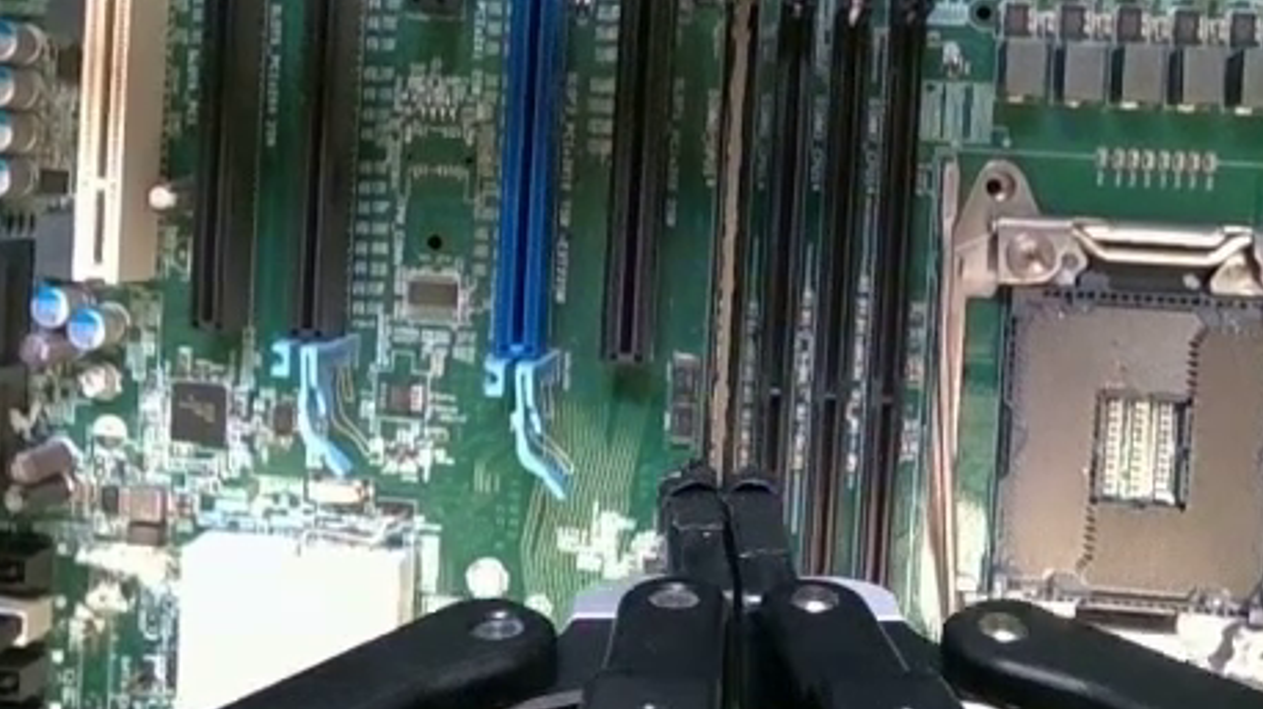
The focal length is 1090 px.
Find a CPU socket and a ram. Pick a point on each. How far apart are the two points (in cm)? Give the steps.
CPU socket: at (1145, 445), depth: about 19.9 cm
Ram: at (732, 197), depth: about 20.4 cm
Difference across the image: about 8.9 cm
Depth difference = 20.4 - 19.9 = 0.5 cm
Distance = sqrt(difference across the image^2 + depth difference^2) = sqrt(8.9^2 + 0.5^2) = 8.9 cm
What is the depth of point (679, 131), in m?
0.208
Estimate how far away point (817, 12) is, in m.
0.204
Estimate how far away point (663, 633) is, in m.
0.102
